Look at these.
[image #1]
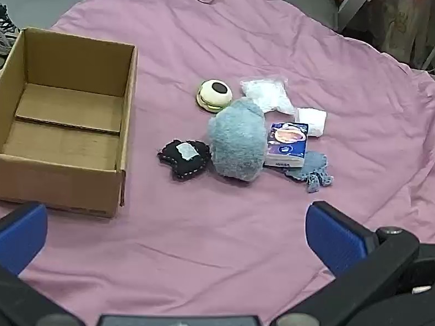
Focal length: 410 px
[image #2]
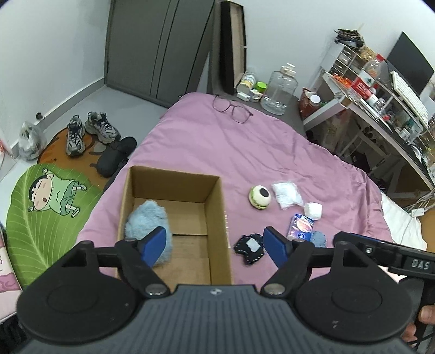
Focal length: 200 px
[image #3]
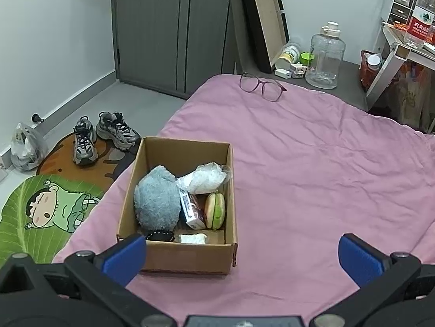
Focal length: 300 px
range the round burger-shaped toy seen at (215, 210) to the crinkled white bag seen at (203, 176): 6 centimetres.
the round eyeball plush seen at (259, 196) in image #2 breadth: 5 centimetres.
